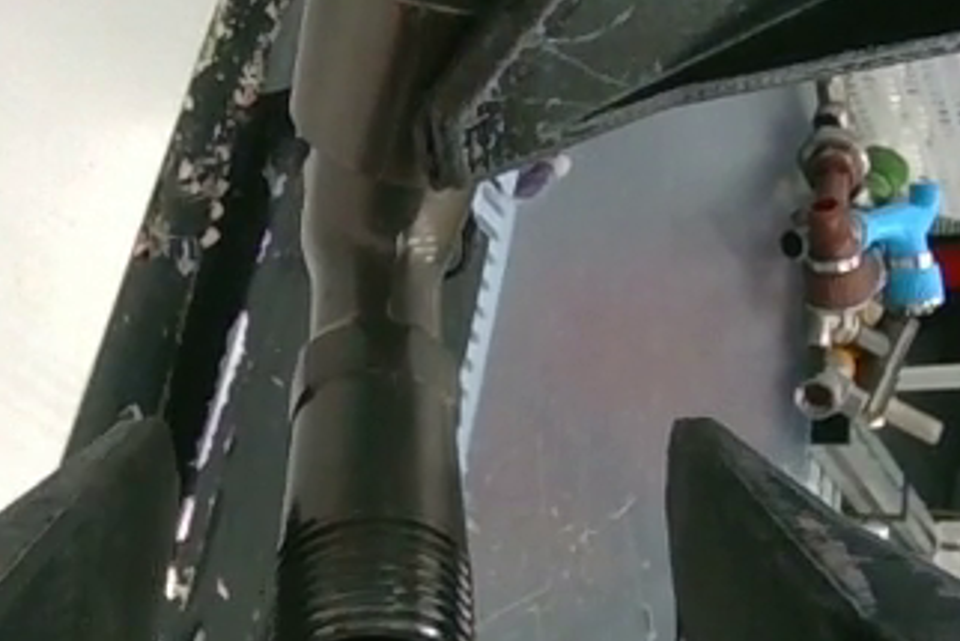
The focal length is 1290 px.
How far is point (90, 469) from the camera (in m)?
0.12
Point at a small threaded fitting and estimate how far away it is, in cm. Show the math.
Location: (374, 579)
Edge pixels: (275, 629), (472, 629)
Apparent span = 472 - 275 = 197 px
Physical span ~ 1.8 cm
Distance = focal length * physical span / apparent span = 1290 * 1.8 / 197 = 11.8 cm
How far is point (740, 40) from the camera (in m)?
0.15
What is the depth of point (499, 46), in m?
0.14
